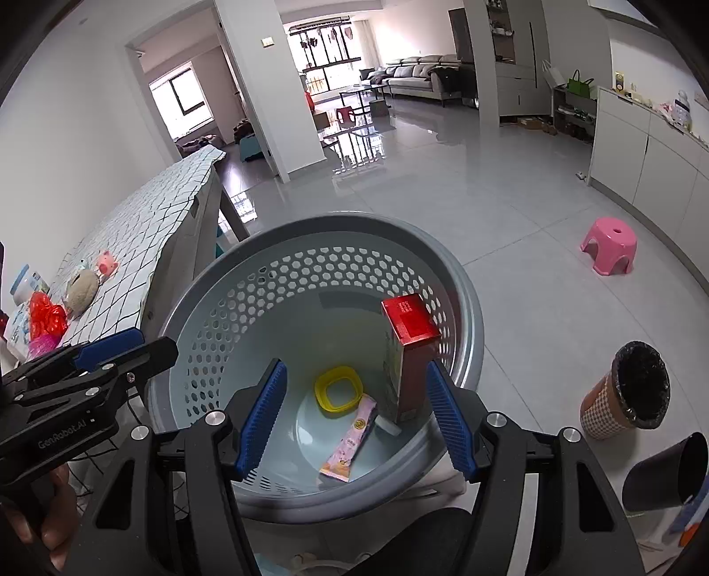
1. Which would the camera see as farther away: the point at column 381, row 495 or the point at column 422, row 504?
the point at column 422, row 504
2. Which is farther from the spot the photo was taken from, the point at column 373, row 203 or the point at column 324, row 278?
the point at column 373, row 203
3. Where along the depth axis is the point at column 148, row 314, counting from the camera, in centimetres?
about 20.9 cm
